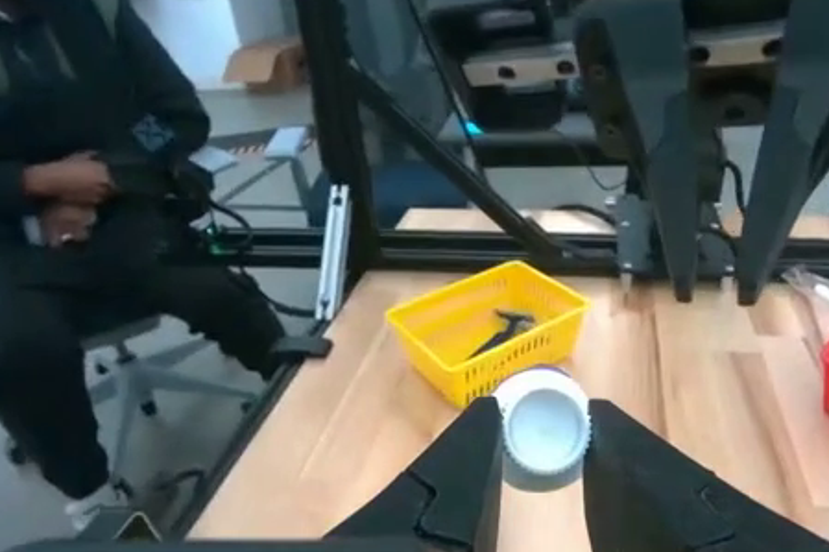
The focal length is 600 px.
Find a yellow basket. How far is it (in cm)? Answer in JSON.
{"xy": [447, 322], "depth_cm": 57.0}
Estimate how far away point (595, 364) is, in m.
0.546
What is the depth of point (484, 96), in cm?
21.7
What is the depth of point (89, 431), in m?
1.187
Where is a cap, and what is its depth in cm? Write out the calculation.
Position in the image: (541, 397)
Opposite edges: (535, 368), (556, 476)
Span in pixels = √((556 − 535)² + (476 − 368)²) = 110 px
Physical span ≈ 1.8 cm
Depth = focal length × physical span / span in pixels = 600 × 1.8 / 110 = 9.8 cm
